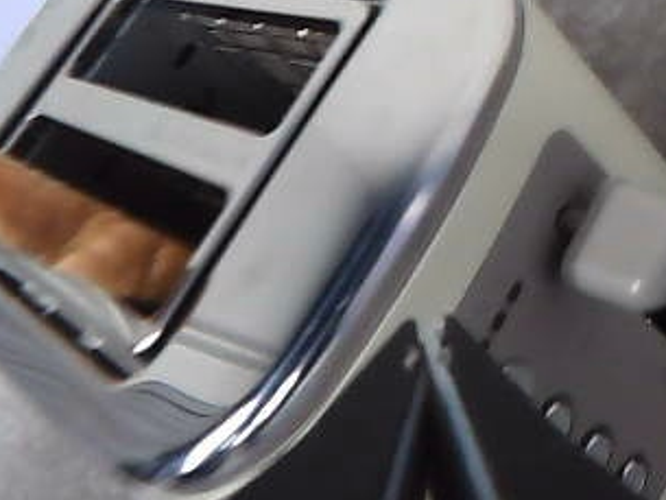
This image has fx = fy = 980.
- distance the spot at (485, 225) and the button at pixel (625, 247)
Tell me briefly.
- Close to 32 mm.
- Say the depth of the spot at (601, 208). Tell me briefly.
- Somewhere near 225 mm.
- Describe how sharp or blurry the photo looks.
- The photo looks soft and slightly blurry, with little fine detail.
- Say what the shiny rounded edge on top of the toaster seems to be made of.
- Polished metal, or a chrome-like finish
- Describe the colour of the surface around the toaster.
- Greyish
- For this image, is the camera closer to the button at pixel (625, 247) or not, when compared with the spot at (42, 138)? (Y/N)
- Y
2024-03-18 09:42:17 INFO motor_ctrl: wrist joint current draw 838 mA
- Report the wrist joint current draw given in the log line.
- The wrist joint current draw is 838 mA.
